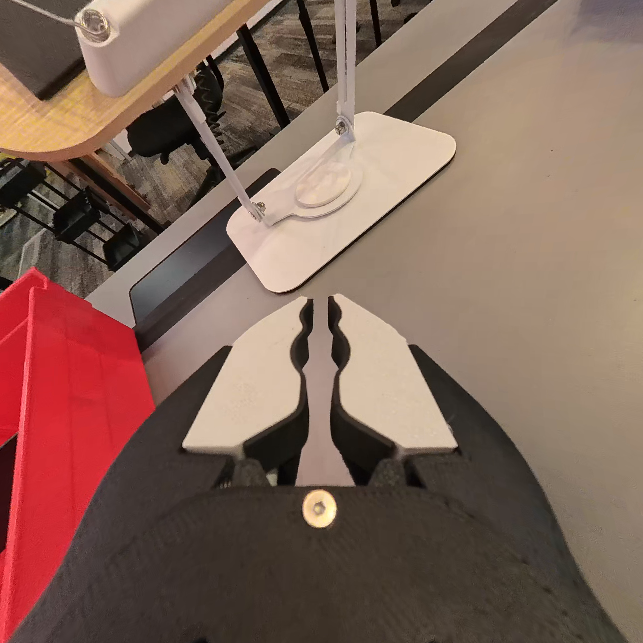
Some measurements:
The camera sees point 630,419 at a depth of 13 centimeters.
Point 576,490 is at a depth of 13 centimeters.
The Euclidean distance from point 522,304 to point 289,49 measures 366 centimeters.
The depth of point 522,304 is 17 centimeters.
